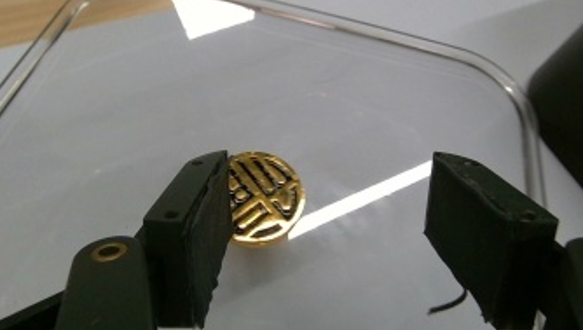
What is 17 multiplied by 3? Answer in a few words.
It is 51.

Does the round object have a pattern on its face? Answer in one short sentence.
Yes, its face has a pattern of lines.

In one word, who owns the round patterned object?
Unknown

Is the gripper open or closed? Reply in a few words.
It is open.

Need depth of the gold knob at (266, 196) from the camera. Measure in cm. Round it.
Roughly 13 cm.

